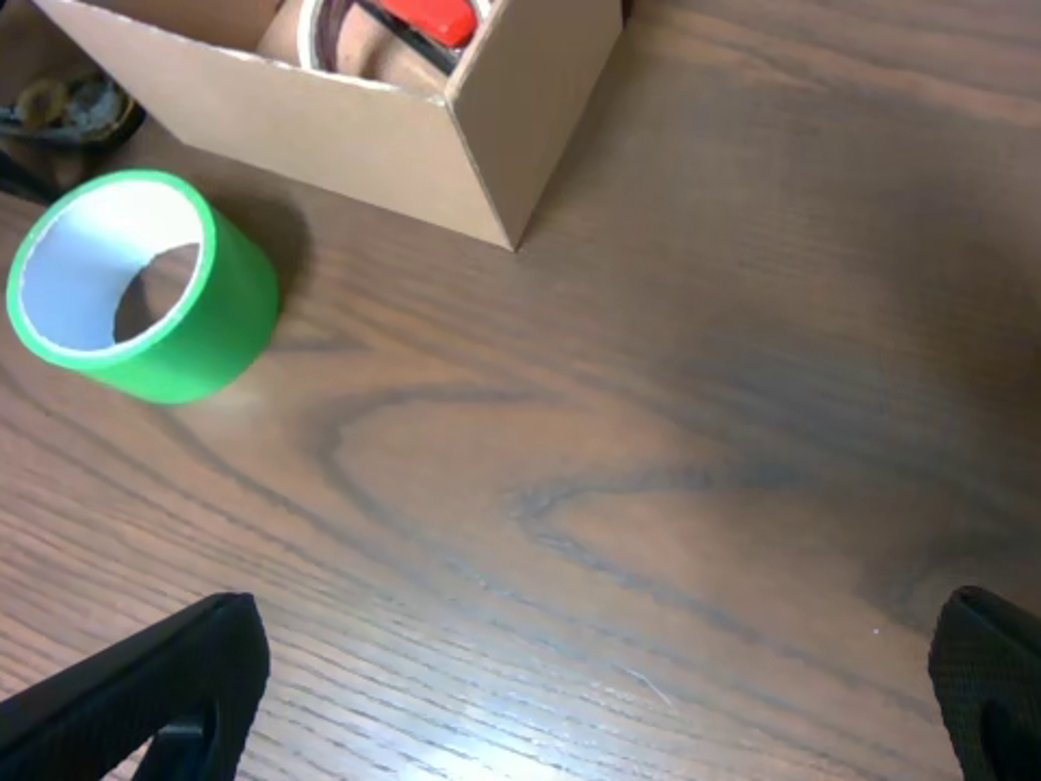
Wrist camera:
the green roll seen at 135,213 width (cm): 10
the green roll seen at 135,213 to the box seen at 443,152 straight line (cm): 16
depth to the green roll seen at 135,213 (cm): 31
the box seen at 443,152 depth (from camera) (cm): 25
